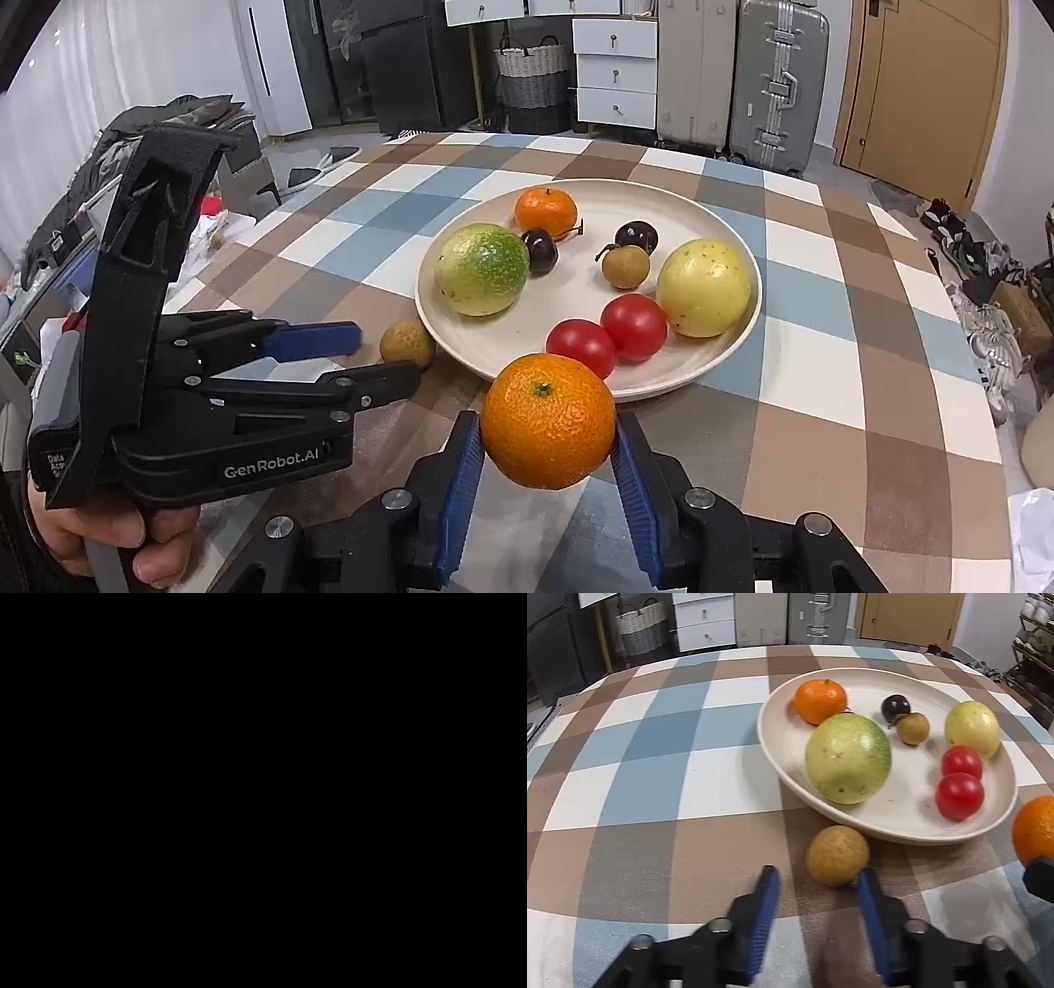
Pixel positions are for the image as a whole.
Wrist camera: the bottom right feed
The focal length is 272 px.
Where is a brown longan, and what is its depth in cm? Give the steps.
Pixel: (837, 855)
Edges: (813, 879), (859, 832)
Span in pixels = sqrt((859 - 813)**2 + (879 - 832)**2) = 66 px
Actual span ~ 3.5 cm
Distance = focal length * actual span / span in pixels = 272 * 3.5 / 66 = 14.4 cm
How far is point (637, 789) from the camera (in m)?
0.189
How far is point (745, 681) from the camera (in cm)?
31.0
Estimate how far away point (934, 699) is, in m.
0.276
